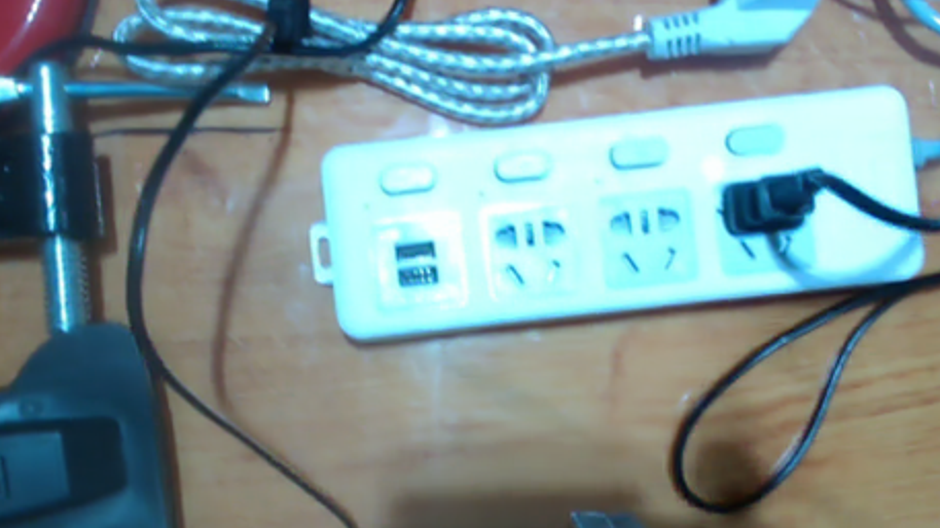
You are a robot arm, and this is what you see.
the black plug at pixel <768, 204> camera depth (centimetres) ... 31.4
the black plug at pixel <768, 204> estimated length (centimetres) ... 3.3
camera-to-white plug at pixel <749, 23> distance (centimetres) ... 34.2
measured distance the white plug at pixel <749, 23> to the black plug at pixel <768, 204> (centimetres) ... 7.6
